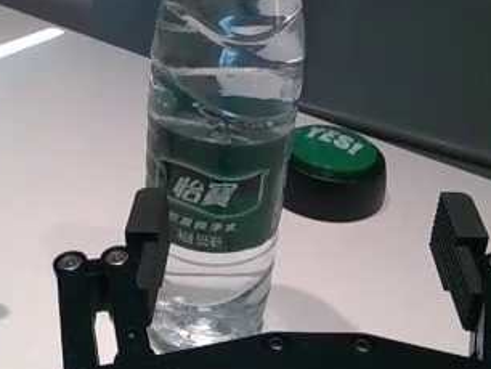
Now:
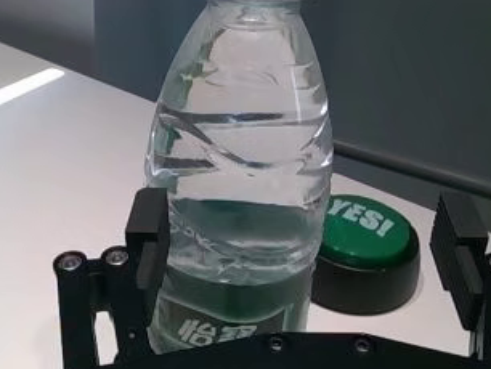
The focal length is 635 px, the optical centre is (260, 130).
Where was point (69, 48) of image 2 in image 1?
[67, 11]
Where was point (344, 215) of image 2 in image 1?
[319, 138]
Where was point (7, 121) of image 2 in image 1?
[13, 69]
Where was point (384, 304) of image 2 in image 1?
[356, 212]
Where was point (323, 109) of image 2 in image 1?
out of view
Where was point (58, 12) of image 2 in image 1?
out of view
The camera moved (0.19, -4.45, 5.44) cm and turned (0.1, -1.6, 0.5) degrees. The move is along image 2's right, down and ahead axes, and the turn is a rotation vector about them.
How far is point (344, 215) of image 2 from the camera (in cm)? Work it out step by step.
Match in image 1: (319, 138)
Lens distortion: small
With the camera's turn undone = (319, 138) rotated by (-0.1, 1.6, -0.5) degrees = (337, 139)
Disparity in y = 139 - 215 = -76 px
Pixels from centre = 139 - 130 = 9 px
Depth = (focal length * move down - pixels from centre * move ahead) / disparity = (635 * (-4.45) - 9 * 5.44) / (-76) = (-2825.75 - 48.96) / (-76) = -2874.71 / (-76) = 37.8 cm
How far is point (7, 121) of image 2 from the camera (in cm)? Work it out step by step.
Match in image 1: (13, 69)
Lens distortion: small
With the camera's turn undone = (13, 69) rotated by (-0.1, 1.6, -0.5) degrees = (33, 73)
Disparity in y = 73 - 121 = -48 px
Pixels from centre = 73 - 130 = -57 px
Depth = (focal length * move down - pixels from centre * move ahead) / disparity = (635 * (-4.45) - (-57) * 5.44) / (-48) = (-2825.75 - (-310.08)) / (-48) = -2515.67 / (-48) = 52.4 cm
